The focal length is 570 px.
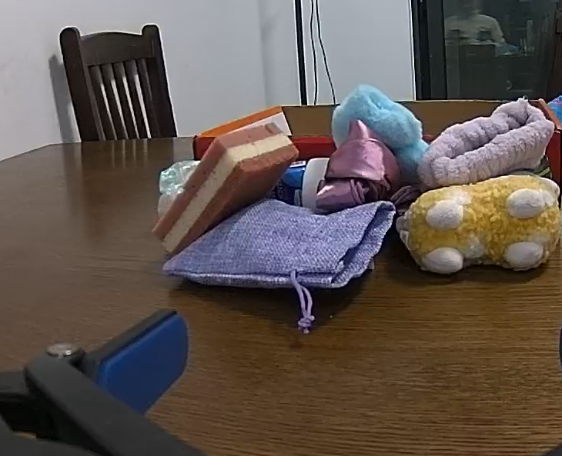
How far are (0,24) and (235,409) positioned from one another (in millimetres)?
972

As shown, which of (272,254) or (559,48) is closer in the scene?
(272,254)

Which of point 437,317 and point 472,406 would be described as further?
point 437,317

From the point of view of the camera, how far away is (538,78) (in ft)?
6.583

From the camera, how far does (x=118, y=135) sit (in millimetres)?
1235

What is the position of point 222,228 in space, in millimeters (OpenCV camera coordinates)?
(-37, 1, 362)

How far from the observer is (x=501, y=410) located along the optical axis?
0.211 meters

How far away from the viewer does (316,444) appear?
211mm

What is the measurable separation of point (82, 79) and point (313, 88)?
1.162m

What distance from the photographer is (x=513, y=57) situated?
2003 millimetres

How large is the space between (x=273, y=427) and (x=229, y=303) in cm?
12.5

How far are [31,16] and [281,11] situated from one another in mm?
1240

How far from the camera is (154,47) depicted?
1.388 meters

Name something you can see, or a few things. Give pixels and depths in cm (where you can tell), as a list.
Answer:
- pink-and-cream sponge (228,184): 35.1 cm
- yellow plush paw (482,223): 32.4 cm
- lilac fluffy band (486,142)
- orange cardboard box (251,123)
- blue plush (378,115): 37.2 cm
- purple drawstring pouch (289,246): 32.2 cm

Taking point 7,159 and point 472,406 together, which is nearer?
point 472,406

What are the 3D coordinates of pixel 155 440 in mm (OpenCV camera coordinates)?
(-17, 28, 71)

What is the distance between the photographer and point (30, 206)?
61.7cm

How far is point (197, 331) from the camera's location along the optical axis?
0.311m
